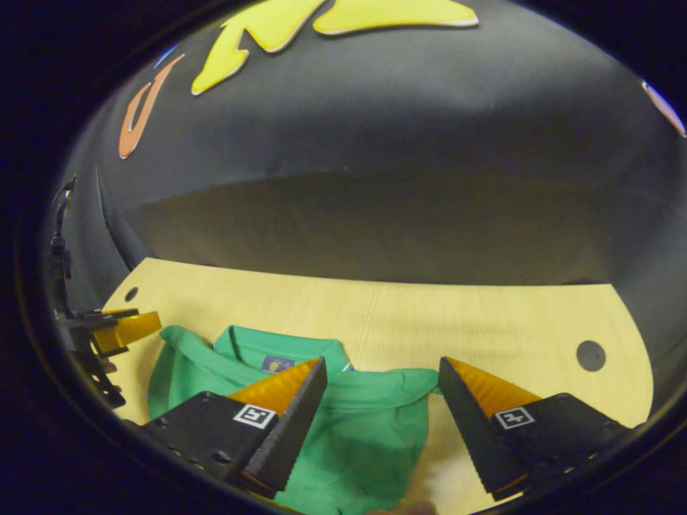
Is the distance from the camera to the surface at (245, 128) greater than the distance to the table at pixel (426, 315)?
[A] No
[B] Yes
[A]
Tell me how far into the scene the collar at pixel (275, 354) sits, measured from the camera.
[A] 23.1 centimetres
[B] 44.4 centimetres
[A]
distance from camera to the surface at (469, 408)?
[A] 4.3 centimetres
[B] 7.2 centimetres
[B]
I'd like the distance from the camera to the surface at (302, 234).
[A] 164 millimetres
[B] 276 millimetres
[B]
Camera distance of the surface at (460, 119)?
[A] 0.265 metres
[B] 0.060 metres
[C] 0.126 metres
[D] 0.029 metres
[C]
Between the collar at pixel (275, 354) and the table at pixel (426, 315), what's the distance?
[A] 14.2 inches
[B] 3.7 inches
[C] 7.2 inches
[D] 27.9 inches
[C]
